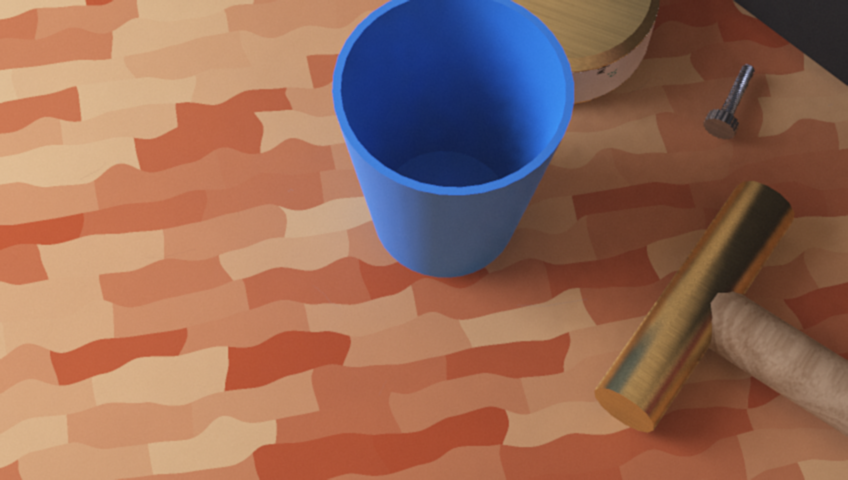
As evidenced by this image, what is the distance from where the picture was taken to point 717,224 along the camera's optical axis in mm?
553

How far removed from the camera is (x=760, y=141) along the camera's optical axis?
0.594 metres

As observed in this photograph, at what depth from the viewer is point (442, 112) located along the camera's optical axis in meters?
0.562

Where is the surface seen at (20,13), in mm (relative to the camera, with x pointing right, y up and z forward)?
(-181, 102, 615)

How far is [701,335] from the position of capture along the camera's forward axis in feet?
1.741

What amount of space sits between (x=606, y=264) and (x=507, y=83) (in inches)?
3.56

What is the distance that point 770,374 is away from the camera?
1.738 feet

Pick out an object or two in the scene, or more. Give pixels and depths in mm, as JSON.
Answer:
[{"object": "hammer", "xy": [725, 324], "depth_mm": 532}]

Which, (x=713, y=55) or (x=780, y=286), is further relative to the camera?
(x=713, y=55)

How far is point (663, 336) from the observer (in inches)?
20.75

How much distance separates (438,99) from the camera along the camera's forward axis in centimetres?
55.5

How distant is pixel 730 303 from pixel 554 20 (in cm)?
14.0

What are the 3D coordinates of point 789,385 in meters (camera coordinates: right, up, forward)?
(0.141, -0.056, 0.527)

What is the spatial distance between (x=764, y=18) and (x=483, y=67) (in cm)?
15.1

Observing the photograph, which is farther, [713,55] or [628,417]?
[713,55]

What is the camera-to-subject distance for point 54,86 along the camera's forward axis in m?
0.600

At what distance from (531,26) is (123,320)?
0.664ft

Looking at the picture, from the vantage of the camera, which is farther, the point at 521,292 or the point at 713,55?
the point at 713,55
